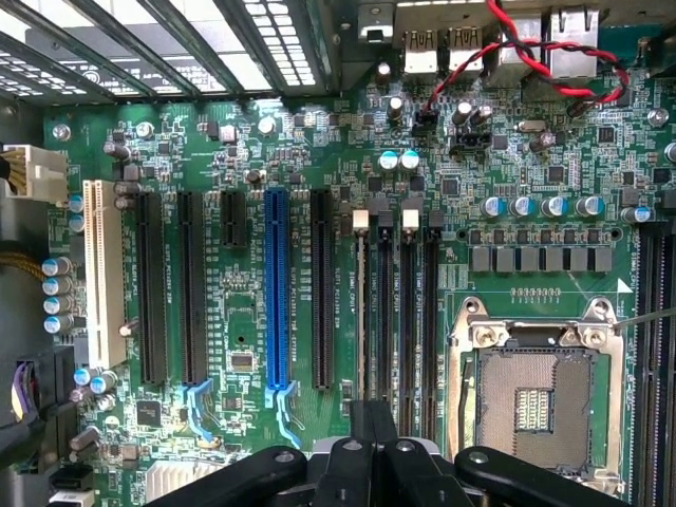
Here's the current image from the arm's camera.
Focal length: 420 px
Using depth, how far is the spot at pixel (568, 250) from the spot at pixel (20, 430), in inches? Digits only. 8.9
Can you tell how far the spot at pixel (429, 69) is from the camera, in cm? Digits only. 16.8
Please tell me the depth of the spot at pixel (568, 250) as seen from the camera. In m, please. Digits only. 0.178
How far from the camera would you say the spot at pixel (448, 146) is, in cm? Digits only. 18.4
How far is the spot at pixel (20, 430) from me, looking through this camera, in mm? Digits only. 147
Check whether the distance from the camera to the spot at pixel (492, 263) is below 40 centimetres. yes
